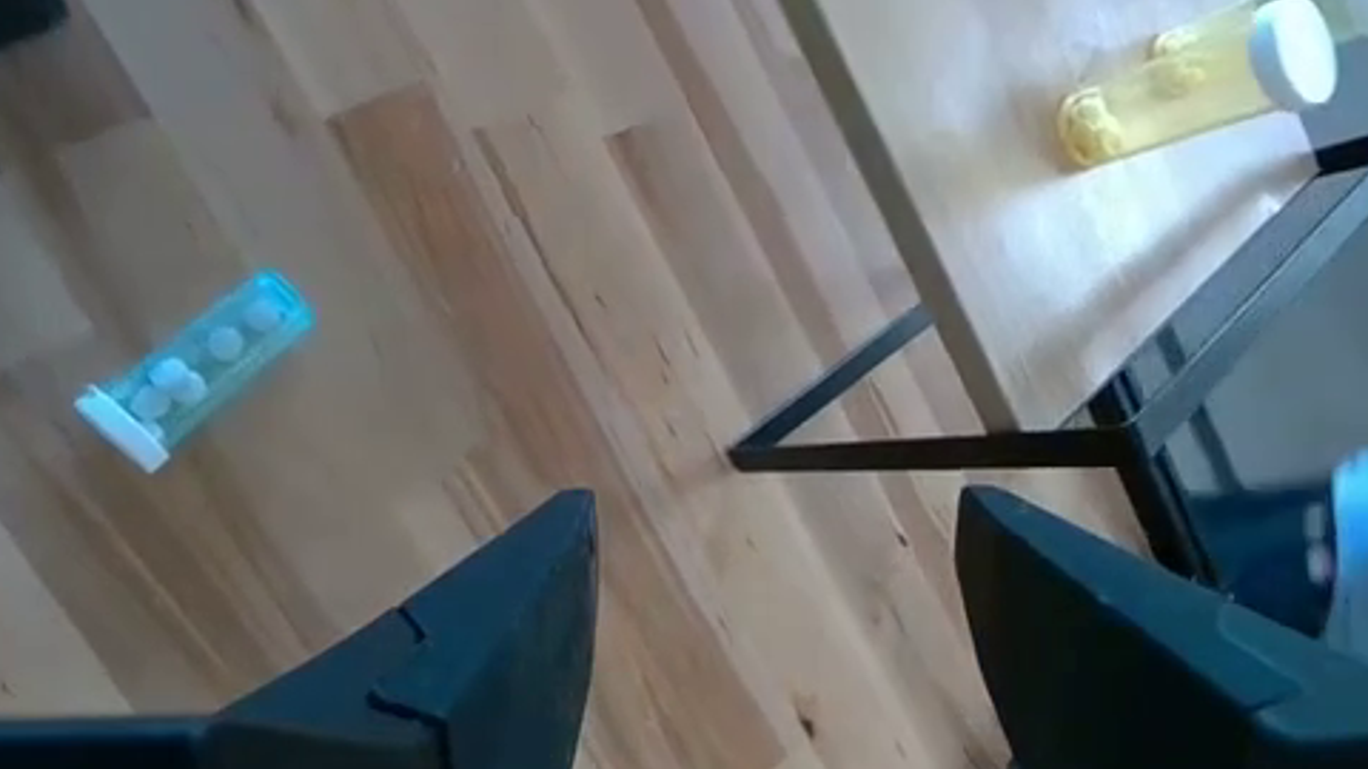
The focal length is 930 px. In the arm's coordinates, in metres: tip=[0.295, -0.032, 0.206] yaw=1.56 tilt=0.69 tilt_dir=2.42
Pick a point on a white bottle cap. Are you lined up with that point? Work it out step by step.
White bottle cap: at (1292, 38)
Where the gripper would land, going straight down: (416, 504)
Offset right in the picture ≈ 0.152 m
Offset up in the picture ≈ 0.110 m
Picture right, in the arm's axes = (cos(yaw), sin(yaw)) = (cos(1.56), sin(1.56)) = (0.011, 1.000)
Picture up, in the arm's axes = (-sin(yaw), cos(yaw)) = (-1.000, 0.011)
Move = offset right · picture right + offset up · picture up = 0.152 · (0.011, 1.000) + 0.110 · (-1.000, 0.011) = (-0.108, 0.153) m
New position = tip + move = (0.295, -0.032) + (-0.108, 0.153) = (0.187, 0.121) m
Length of the move = √((-0.108)² + 0.153²) = 0.187 m
Lined up (within 0.02 m)? 0.187 ≥ 0.02, so no
